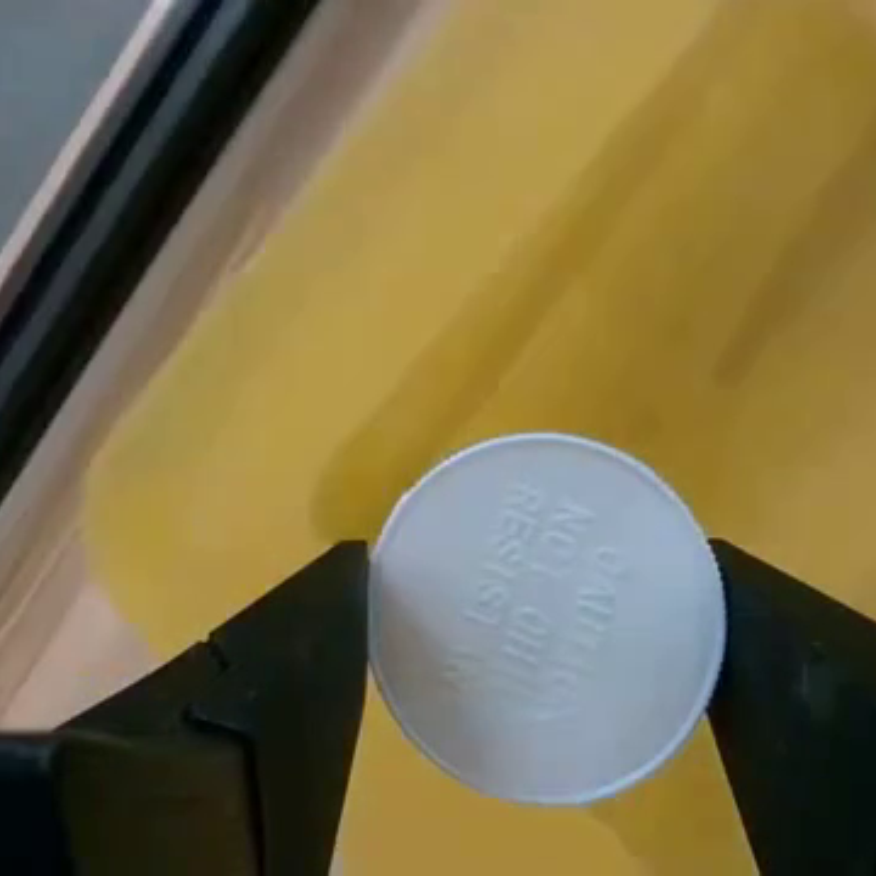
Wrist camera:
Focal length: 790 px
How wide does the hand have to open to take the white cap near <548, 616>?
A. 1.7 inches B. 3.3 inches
A. 1.7 inches

